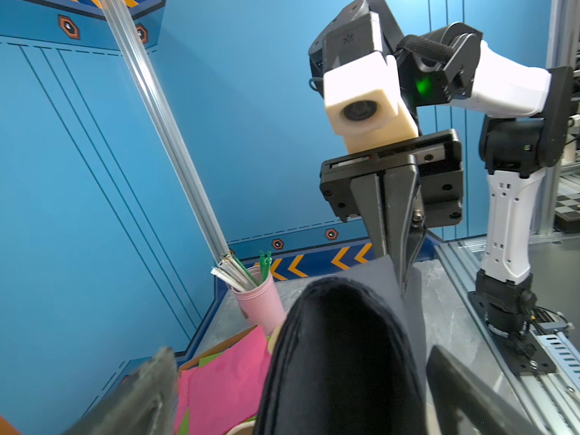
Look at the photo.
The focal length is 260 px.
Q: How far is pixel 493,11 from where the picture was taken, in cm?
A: 57.7
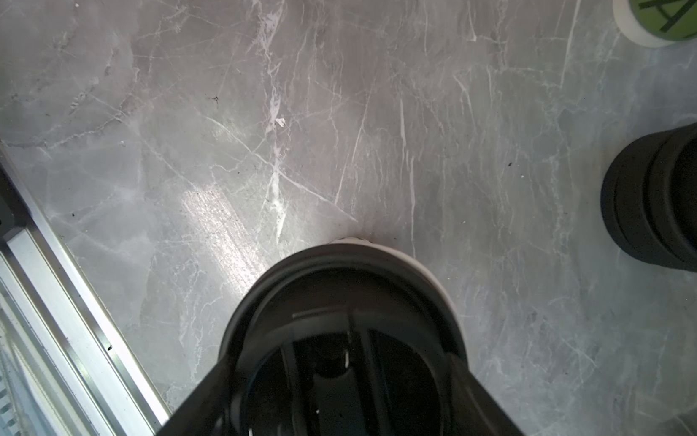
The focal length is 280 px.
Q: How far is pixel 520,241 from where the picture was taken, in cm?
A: 21.5
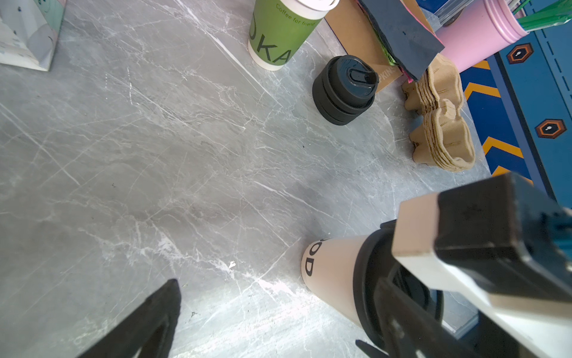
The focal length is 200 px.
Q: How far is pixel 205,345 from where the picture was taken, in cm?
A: 19.4
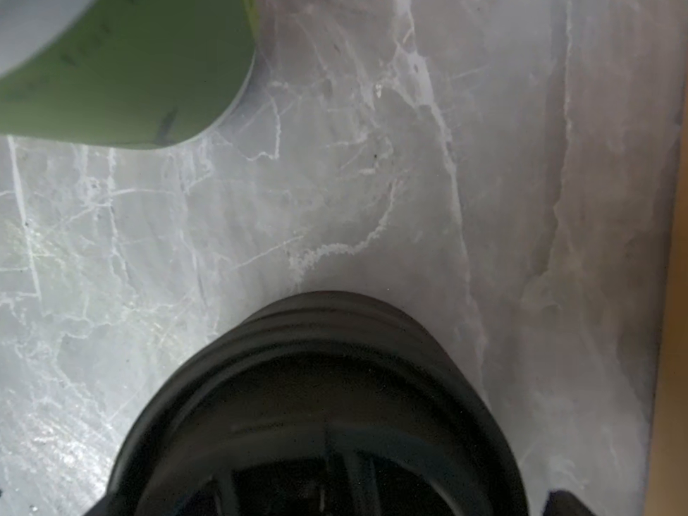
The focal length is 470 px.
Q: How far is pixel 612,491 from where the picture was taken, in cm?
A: 15.4
